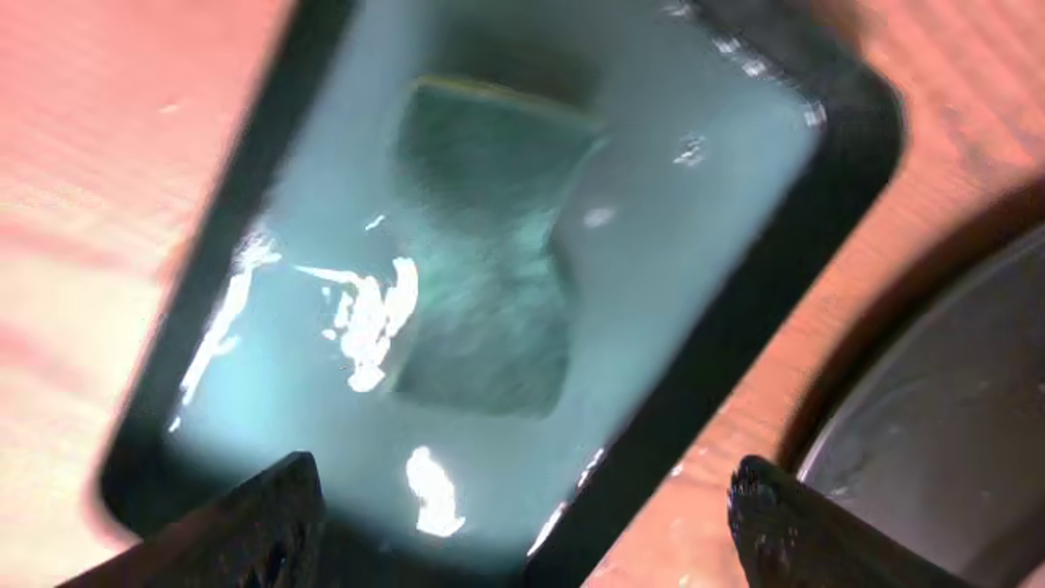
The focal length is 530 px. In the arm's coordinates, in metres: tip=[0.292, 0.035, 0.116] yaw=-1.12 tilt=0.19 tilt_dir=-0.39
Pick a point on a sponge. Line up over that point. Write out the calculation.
Sponge: at (489, 245)
Going straight down, the gripper lands at: (484, 301)
Offset right in the image ≈ 0.002 m
Offset up in the image ≈ 0.019 m
Image right, in the arm's axes = (cos(yaw), sin(yaw)) = (cos(-1.12), sin(-1.12)) = (0.436, -0.900)
Image up, in the arm's axes = (-sin(yaw), cos(yaw)) = (0.900, 0.436)
Move = offset right · image right + offset up · image up = 0.002 · (0.436, -0.900) + 0.019 · (0.900, 0.436) = (0.018, 0.006) m
New position = tip + move = (0.292, 0.035) + (0.018, 0.006) = (0.310, 0.041) m
Length of the move = √(0.018² + 0.006²) = 0.019 m
Already lined up (within 0.02 m)? 0.019 < 0.02, so yes
